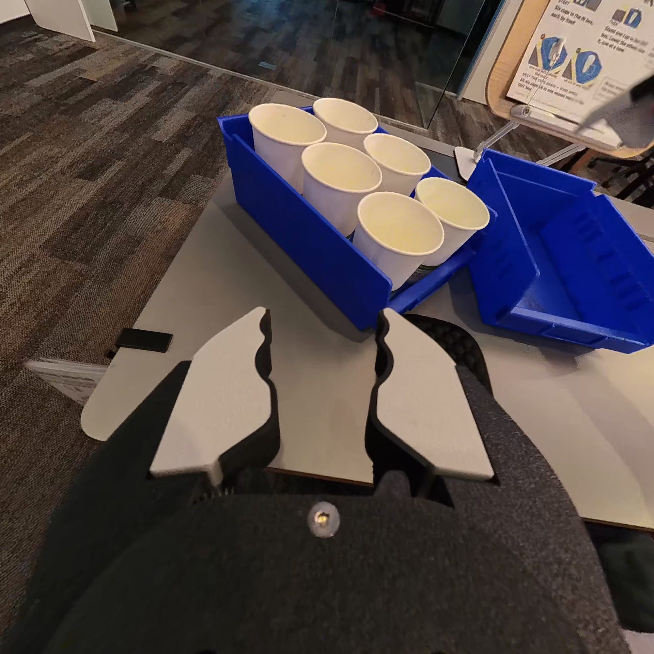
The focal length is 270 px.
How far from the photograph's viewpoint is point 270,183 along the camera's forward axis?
294mm

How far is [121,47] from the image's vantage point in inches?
86.63

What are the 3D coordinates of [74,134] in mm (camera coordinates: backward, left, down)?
(-1521, 1398, -1070)

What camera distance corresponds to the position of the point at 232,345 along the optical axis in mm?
99

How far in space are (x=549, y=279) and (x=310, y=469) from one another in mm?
497

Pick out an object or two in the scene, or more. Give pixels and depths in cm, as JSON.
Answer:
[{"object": "fuller blue bin", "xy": [300, 240], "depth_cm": 31.3}, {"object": "desk", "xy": [318, 407], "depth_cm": 26.8}]

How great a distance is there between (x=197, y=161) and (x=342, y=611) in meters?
2.02

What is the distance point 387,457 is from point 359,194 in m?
0.27

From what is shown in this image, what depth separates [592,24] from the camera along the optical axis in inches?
16.23

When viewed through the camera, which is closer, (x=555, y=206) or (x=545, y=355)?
(x=545, y=355)

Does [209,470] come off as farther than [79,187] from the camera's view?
No

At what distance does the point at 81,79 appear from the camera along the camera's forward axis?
1835 mm

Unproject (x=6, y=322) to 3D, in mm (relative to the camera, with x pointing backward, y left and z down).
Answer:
(-930, 1087, -16)

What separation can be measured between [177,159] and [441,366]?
2.00 m

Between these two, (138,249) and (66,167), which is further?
(66,167)

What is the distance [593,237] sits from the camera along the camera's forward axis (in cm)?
44.0

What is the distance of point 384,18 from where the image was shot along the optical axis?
470.0 centimetres

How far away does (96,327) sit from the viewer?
98.3 cm
